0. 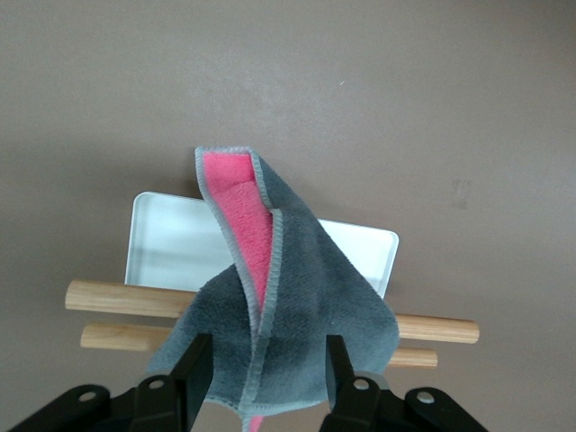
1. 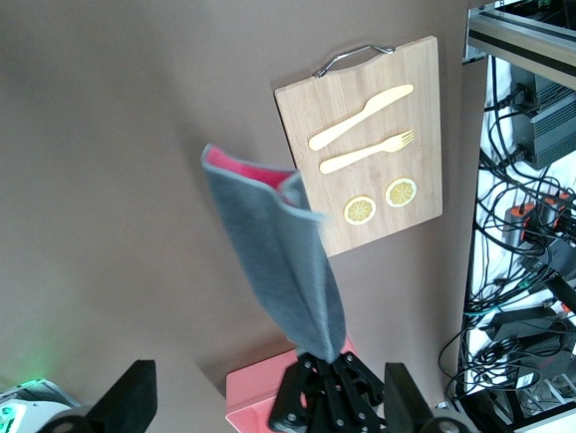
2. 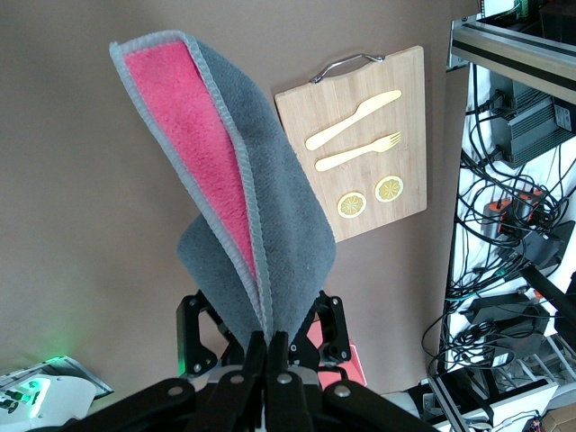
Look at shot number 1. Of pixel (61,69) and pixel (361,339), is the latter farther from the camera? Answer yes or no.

yes

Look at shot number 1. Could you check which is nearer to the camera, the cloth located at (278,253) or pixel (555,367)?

It looks like the cloth located at (278,253) is nearer.

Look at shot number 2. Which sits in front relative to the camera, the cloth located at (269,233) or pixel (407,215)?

Pretty sure it's the cloth located at (269,233).

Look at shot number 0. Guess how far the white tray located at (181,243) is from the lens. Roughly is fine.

Estimated at 30 cm.

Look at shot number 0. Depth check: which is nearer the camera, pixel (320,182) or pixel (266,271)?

That's pixel (266,271).

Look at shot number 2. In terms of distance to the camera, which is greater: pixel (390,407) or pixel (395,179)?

It would be pixel (395,179).

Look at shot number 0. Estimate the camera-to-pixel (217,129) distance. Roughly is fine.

It's 29 cm away.

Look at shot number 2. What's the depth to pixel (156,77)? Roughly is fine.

17 cm.

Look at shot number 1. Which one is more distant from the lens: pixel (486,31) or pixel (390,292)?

pixel (390,292)

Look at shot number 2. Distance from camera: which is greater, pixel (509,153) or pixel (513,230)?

Pixel (513,230), it's more distant.

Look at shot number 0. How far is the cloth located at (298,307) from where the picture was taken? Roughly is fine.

I'd say 17 cm.

